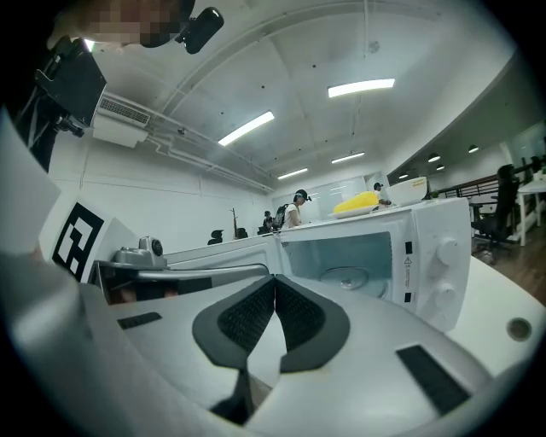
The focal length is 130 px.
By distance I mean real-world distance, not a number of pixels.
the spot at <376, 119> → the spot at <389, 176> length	223 centimeters
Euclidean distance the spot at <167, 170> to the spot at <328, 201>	585 centimeters
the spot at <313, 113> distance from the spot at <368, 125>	196 centimeters
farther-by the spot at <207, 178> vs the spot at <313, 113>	76 centimeters
